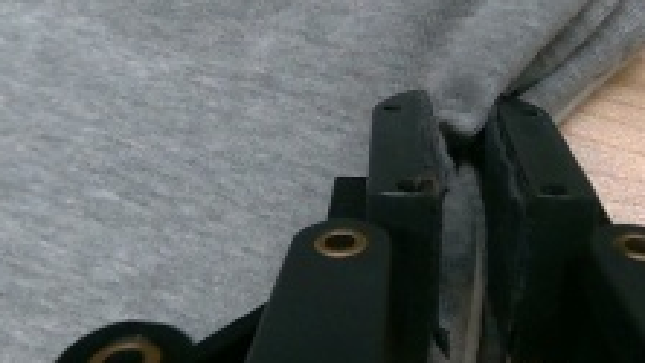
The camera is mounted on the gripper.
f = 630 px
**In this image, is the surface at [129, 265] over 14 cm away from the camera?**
nope

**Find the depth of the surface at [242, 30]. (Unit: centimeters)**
10.8 cm

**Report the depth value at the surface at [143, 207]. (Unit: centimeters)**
10.0 cm

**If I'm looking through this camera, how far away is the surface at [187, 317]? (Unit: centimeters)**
9.3 cm

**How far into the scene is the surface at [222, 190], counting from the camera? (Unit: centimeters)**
9.8 cm

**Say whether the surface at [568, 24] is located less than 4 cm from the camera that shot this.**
nope

